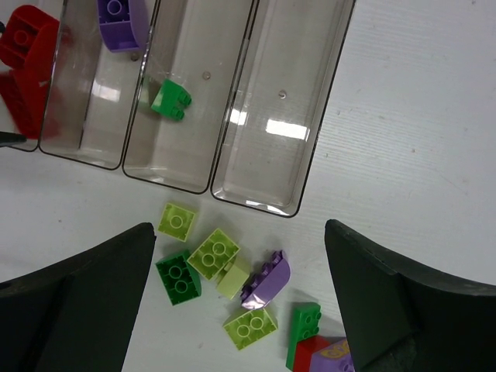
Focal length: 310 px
Of the small dark green plastic brick @ <180, 278> or the purple curved brick @ <264, 286>, which one would someone be wrong to call the one on the left in this photo?
(A) the purple curved brick
(B) the small dark green plastic brick
A

After a quarter turn clockwise of the image, which of the red lego @ <314, 344> or the small dark green plastic brick @ <180, 278> lies closer to the left edge?
(A) the red lego
(B) the small dark green plastic brick
A

If the photo were read like a map with north at the top, which of the red lego @ <314, 344> or the small dark green plastic brick @ <180, 278> would be further south?
(A) the small dark green plastic brick
(B) the red lego
B

Which direction, left or right as seen by the camera, moves the red lego @ <314, 344> horizontally farther from the small dark green plastic brick @ <180, 278>?
(A) right
(B) left
A

